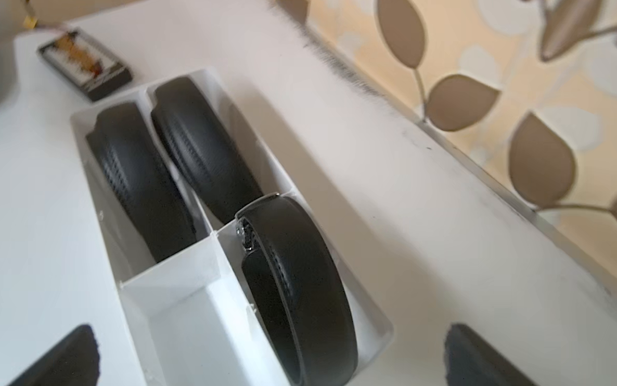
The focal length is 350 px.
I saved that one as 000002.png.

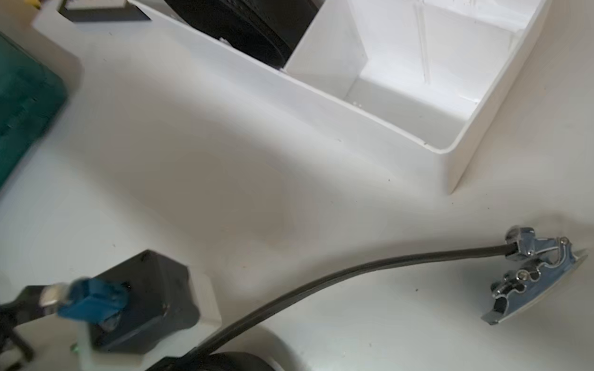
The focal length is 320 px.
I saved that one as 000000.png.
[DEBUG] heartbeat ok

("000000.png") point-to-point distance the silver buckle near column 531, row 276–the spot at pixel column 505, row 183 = 0.06 meters.
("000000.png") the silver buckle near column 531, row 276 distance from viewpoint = 0.18 meters.
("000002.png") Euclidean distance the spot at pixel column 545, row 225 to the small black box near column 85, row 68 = 0.62 meters.
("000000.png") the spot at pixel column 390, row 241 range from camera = 0.23 meters.
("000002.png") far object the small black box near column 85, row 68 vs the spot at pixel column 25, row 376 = The small black box near column 85, row 68.
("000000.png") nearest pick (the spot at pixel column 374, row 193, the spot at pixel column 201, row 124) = The spot at pixel column 374, row 193.
